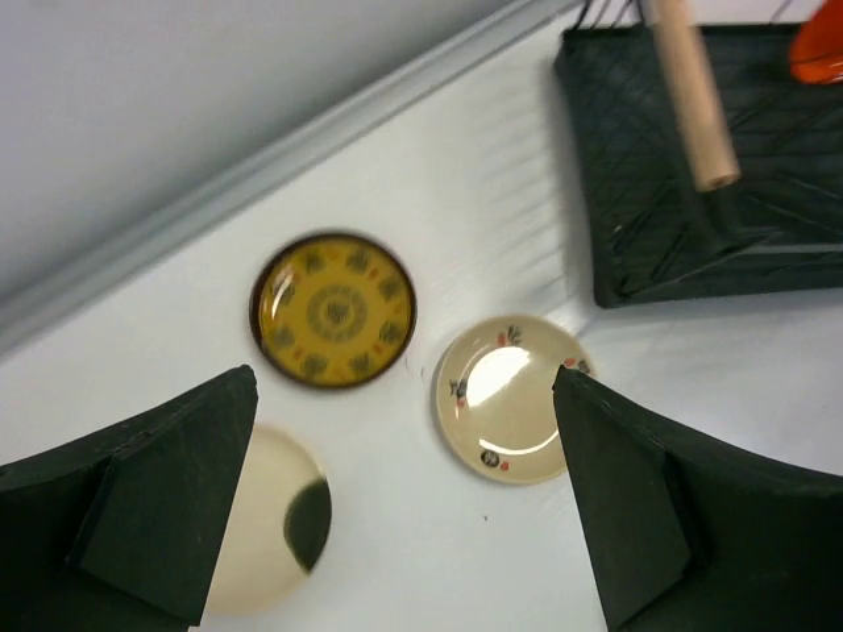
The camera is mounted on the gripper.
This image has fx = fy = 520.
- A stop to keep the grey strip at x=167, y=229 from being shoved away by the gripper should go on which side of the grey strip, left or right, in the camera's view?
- left
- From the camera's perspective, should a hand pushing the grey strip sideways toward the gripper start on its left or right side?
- left
